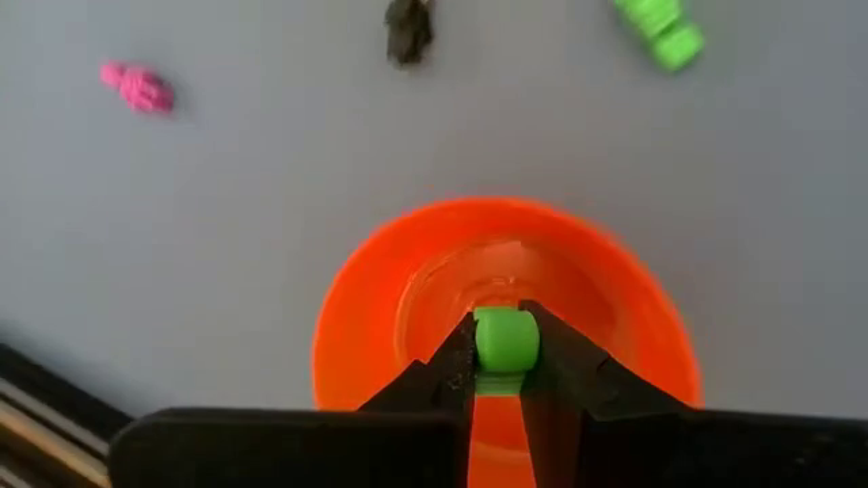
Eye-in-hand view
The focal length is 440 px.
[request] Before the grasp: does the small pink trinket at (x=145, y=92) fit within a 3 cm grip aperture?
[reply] Yes
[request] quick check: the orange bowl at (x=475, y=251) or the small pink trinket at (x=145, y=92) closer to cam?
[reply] The closer one is the orange bowl.
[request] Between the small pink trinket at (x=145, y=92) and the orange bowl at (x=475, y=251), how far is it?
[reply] Around 7.0 in, point to point.
